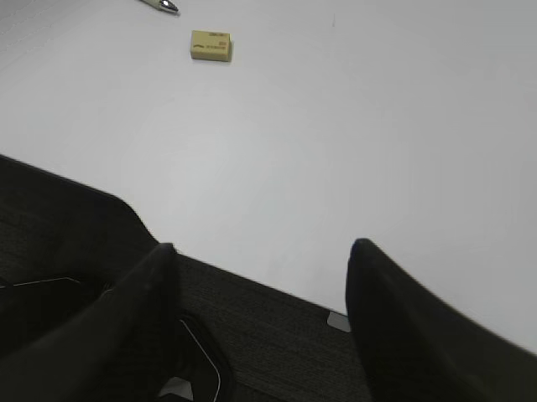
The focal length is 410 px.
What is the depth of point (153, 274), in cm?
9.7
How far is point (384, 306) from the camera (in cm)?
9.0
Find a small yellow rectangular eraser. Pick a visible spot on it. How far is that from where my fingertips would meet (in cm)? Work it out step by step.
Where the fingertips would meet: at (266, 272), depth ≈ 12.1 cm
Small yellow rectangular eraser: at (207, 45), depth ≈ 34.3 cm
Ahead = object depth − fingertip depth = 34.3 − 12.1 = 22.2 cm
Right of the fingertips ≈ -5.1 cm
Down from the fingertips ≈ -14.2 cm
Straight-line distance = √(ahead² + right² + down²) = √(22.2² + (-5.1)² + (-14.2)²) = 26.8 cm
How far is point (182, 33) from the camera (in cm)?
35.8
